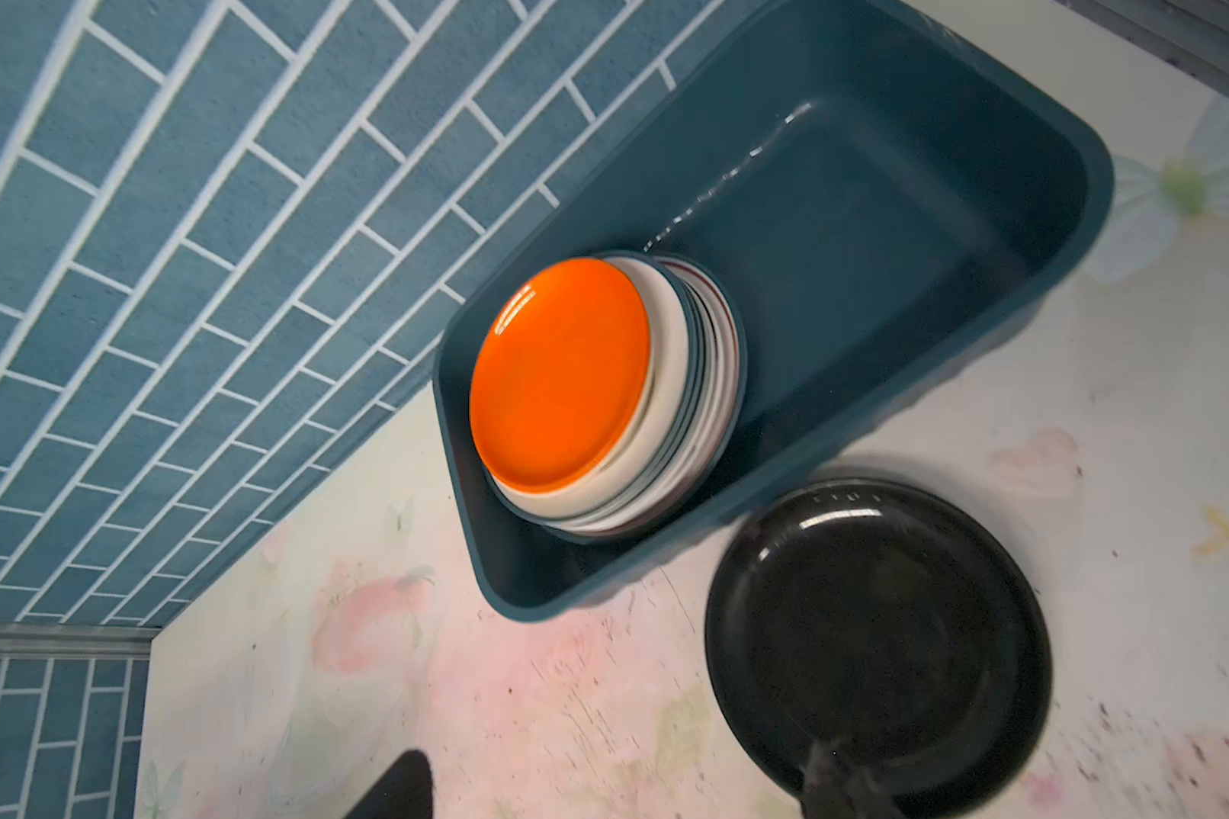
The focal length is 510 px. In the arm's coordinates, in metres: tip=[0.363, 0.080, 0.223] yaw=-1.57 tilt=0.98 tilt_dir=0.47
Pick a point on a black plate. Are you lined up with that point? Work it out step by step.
Black plate: pixel (880, 634)
Spot straight below the gripper: (835, 719)
Gap right in the image: about 0.027 m
Gap up in the image: about 0.037 m
Image right, in the arm's axes = (cos(yaw), sin(yaw)) = (cos(-1.57), sin(-1.57)) = (0.001, -1.000)
Image up, in the arm's axes = (-sin(yaw), cos(yaw)) = (1.000, 0.001)
Move = gap right * image right + gap up * image up = 0.027 * (0.001, -1.000) + 0.037 * (1.000, 0.001) = (0.037, -0.027) m
Target = tip + move = (0.363, 0.080) + (0.037, -0.027) = (0.400, 0.053) m
Length of the move = sqrt(0.037^2 + (-0.027)^2) = 0.046 m
Lined up (within 0.02 m)? 0.046 >= 0.02, so no
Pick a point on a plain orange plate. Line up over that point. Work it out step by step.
Plain orange plate: pixel (558, 372)
Spot straight below the gripper: (835, 719)
Gap right in the image: about -0.135 m
Gap up in the image: about 0.201 m
Image right, in the arm's axes = (cos(yaw), sin(yaw)) = (cos(-1.57), sin(-1.57)) = (0.001, -1.000)
Image up, in the arm's axes = (-sin(yaw), cos(yaw)) = (1.000, 0.001)
Move = gap right * image right + gap up * image up = -0.135 * (0.001, -1.000) + 0.201 * (1.000, 0.001) = (0.201, 0.135) m
Target = tip + move = (0.363, 0.080) + (0.201, 0.135) = (0.564, 0.215) m
Length of the move = sqrt(0.201^2 + 0.135^2) = 0.242 m
Lined up before moving (within 0.02 m)? 0.242 >= 0.02, so no
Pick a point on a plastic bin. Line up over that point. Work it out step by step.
Plastic bin: pixel (896, 222)
Spot straight below the gripper: (835, 719)
Gap right in the image: about 0.074 m
Gap up in the image: about 0.256 m
Image right, in the arm's axes = (cos(yaw), sin(yaw)) = (cos(-1.57), sin(-1.57)) = (0.001, -1.000)
Image up, in the arm's axes = (-sin(yaw), cos(yaw)) = (1.000, 0.001)
Move = gap right * image right + gap up * image up = 0.074 * (0.001, -1.000) + 0.256 * (1.000, 0.001) = (0.256, -0.074) m
Target = tip + move = (0.363, 0.080) + (0.256, -0.074) = (0.619, 0.006) m
Length of the move = sqrt(0.256^2 + (-0.074)^2) = 0.266 m
Lined up before moving (within 0.02 m)? 0.266 >= 0.02, so no
